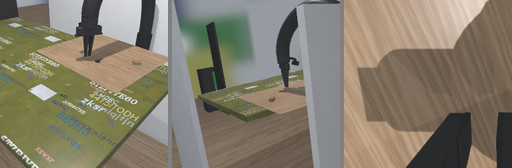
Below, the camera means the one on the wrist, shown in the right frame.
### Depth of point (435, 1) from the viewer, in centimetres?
Roughly 12.9 cm

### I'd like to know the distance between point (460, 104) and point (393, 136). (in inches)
Roughly 1.4 in

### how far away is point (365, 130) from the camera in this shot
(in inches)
Roughly 6.2 in

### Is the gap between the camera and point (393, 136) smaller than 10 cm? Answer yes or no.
No

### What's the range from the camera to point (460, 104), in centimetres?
Roughly 14.1 cm

